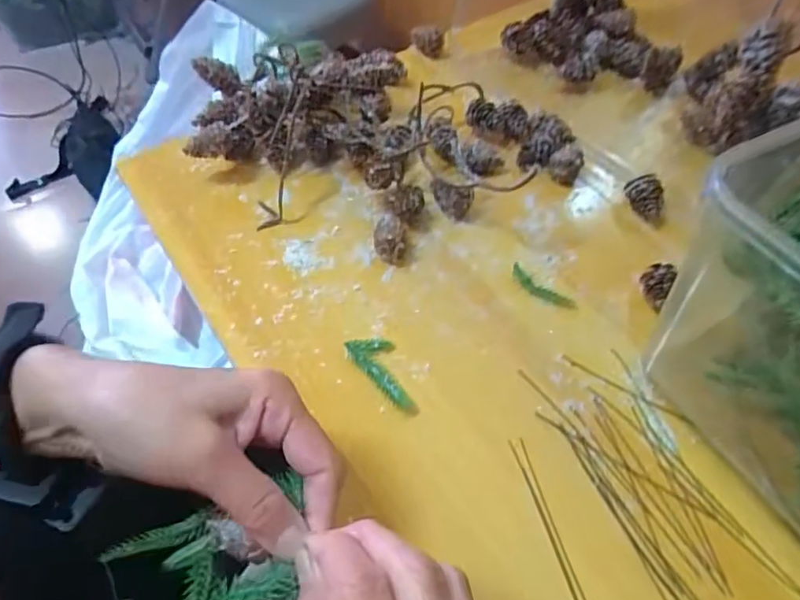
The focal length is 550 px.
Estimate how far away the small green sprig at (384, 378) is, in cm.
33.3
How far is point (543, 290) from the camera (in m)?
0.361
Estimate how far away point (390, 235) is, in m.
0.369
